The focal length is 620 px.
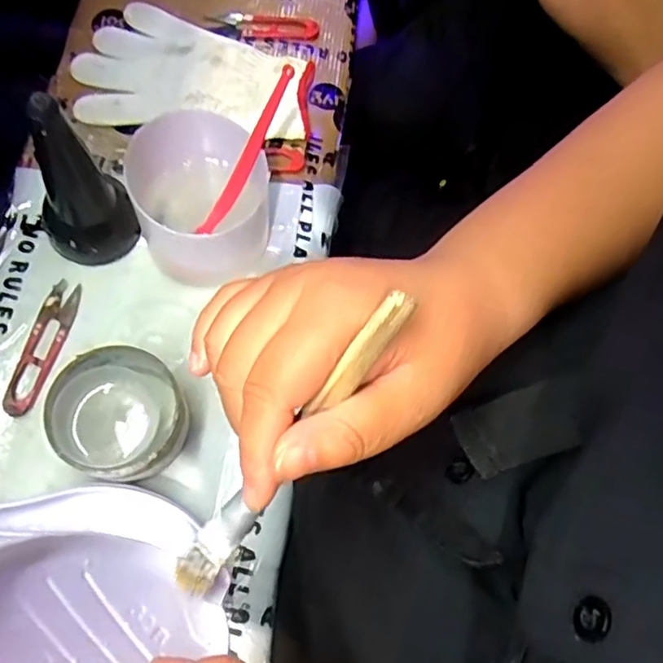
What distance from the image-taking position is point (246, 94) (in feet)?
1.785

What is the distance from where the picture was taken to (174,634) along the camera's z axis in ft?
0.817

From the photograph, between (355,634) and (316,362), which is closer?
(316,362)

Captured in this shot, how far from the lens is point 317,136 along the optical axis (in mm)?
548

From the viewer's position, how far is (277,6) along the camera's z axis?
1.952 ft

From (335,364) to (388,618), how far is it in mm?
146

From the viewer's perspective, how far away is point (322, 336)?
0.212m

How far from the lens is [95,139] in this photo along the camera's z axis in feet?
1.697

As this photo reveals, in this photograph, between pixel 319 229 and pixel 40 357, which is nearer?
pixel 40 357

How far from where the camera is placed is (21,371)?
44.0cm

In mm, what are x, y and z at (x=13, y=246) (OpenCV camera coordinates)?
(-243, -65, 476)

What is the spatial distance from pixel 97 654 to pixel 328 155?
1.404 feet

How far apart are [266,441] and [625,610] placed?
120mm

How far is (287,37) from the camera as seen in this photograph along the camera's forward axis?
578 mm

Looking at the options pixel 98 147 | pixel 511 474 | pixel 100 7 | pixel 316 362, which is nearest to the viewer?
pixel 316 362

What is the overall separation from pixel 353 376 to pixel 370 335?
0.016 m

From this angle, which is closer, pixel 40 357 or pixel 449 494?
pixel 449 494

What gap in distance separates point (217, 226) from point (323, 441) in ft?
0.914

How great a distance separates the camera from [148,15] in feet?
1.845

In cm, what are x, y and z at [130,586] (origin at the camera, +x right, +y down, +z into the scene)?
(-8.1, 10.3, 25.3)

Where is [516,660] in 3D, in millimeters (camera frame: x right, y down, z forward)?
(59, 104, 197)

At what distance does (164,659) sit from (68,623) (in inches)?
1.50

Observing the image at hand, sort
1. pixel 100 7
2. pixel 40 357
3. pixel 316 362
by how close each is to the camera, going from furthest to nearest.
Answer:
pixel 100 7, pixel 40 357, pixel 316 362
